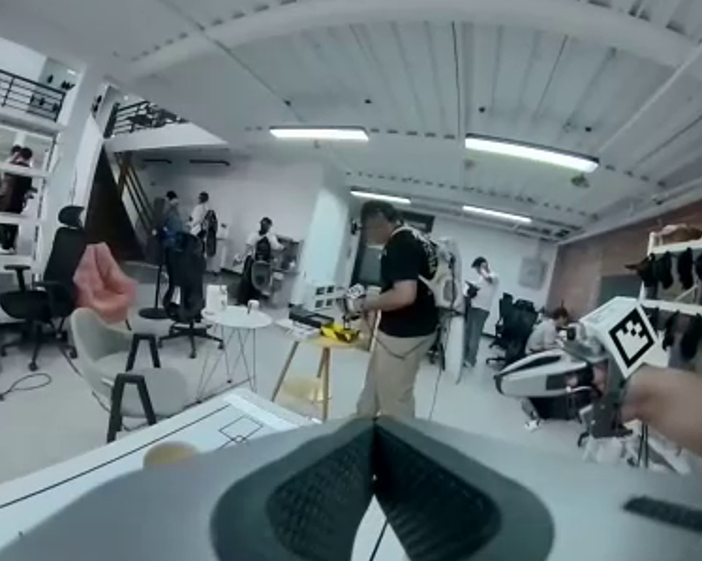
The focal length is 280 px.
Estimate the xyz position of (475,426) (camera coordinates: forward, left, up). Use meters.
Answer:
(2.299, -1.136, -1.360)

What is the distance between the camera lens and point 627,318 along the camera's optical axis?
0.227 meters

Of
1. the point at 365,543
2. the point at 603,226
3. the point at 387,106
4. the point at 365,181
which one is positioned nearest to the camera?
the point at 365,543

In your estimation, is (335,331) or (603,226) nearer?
(335,331)

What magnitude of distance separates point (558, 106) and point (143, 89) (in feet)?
14.231

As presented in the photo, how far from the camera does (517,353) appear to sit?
12.180 feet

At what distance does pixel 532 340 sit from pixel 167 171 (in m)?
7.456

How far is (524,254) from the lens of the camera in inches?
181.92

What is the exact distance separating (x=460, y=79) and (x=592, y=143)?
1507mm

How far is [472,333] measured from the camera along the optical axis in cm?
377.7

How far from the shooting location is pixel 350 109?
301.4cm

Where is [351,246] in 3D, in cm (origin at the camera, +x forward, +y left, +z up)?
(542.5, -1.5, 65.3)

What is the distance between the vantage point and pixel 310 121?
138.67 inches

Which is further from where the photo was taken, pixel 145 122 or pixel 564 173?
pixel 145 122

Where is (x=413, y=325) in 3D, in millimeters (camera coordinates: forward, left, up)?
(1457, -330, -239)

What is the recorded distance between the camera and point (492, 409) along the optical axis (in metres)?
2.655

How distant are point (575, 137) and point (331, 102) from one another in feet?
8.578

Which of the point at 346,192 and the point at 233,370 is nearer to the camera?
the point at 233,370

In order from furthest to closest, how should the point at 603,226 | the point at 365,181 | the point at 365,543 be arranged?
the point at 365,181 → the point at 603,226 → the point at 365,543

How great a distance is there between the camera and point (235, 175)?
16.675 ft

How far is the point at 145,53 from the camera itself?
6.953ft

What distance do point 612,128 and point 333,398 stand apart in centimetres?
350.1

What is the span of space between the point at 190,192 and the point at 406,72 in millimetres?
4959
